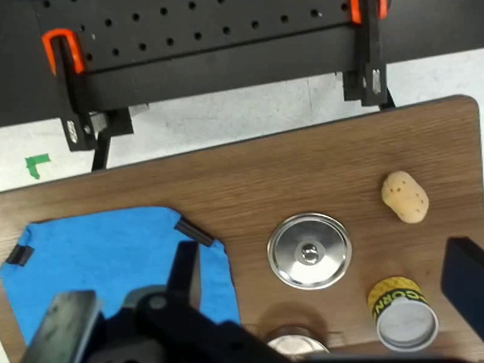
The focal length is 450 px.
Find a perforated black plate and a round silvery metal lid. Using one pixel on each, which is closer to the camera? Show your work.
Perforated black plate: pixel (140, 23), depth ~ 40.3 cm
Round silvery metal lid: pixel (309, 246), depth ~ 53.0 cm
Compare the depths: 40.3 < 53.0
Closer: perforated black plate
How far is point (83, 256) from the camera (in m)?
0.561
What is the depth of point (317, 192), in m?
0.519
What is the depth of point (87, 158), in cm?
135.0
